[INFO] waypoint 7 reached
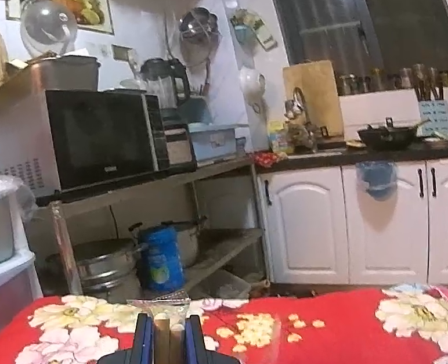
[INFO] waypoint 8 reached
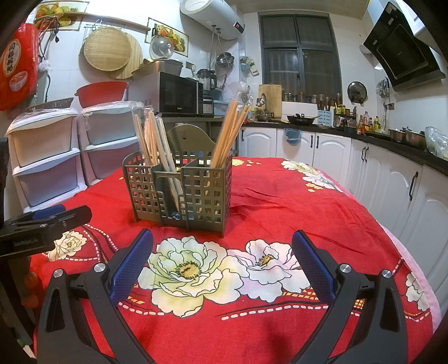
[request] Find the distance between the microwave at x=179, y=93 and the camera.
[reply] 0.97 m
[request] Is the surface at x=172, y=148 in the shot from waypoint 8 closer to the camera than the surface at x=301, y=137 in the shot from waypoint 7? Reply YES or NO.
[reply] YES
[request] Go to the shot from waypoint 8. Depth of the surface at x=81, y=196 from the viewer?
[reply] 0.36 m
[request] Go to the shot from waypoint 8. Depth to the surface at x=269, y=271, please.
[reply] 0.18 m
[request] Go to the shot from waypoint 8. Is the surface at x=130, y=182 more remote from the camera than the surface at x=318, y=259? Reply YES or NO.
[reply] YES
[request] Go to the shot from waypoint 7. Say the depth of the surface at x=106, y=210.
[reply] 1.36 m
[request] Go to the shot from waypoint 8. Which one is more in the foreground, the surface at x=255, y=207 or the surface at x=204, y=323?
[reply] The surface at x=204, y=323
